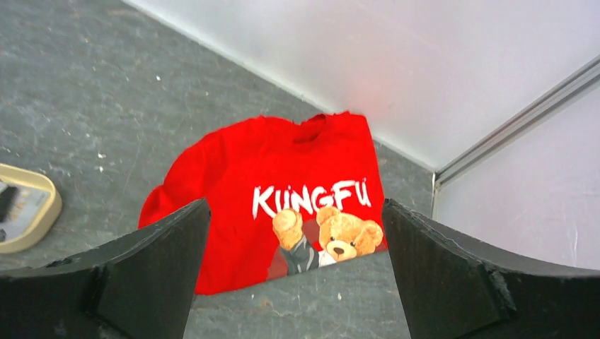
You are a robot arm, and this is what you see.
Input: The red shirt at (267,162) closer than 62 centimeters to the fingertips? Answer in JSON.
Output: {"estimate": true}
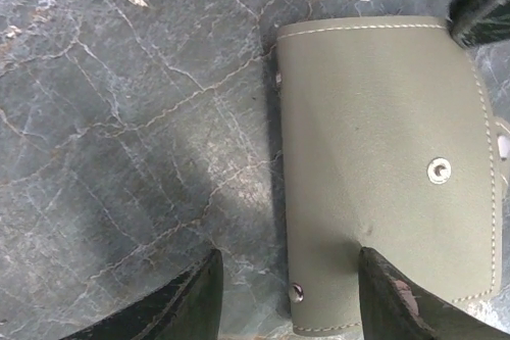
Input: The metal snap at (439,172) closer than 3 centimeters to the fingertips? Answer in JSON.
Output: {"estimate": false}
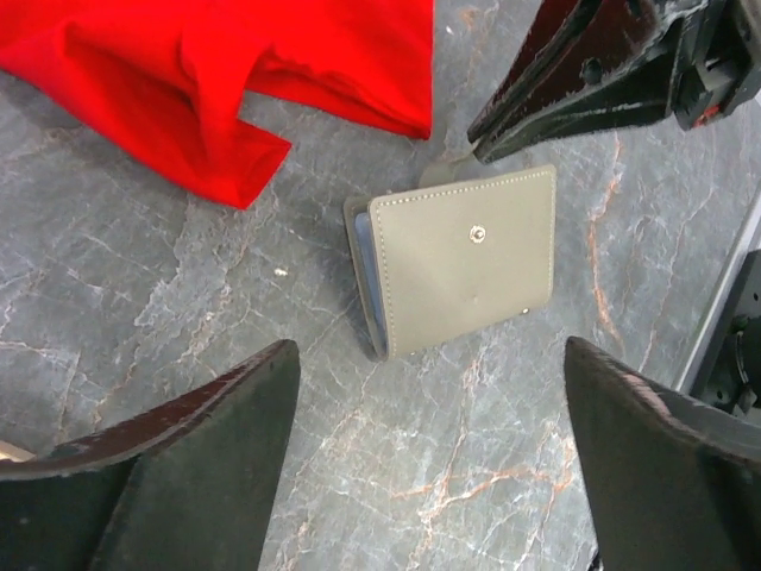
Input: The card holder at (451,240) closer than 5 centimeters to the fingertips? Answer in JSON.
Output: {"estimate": false}
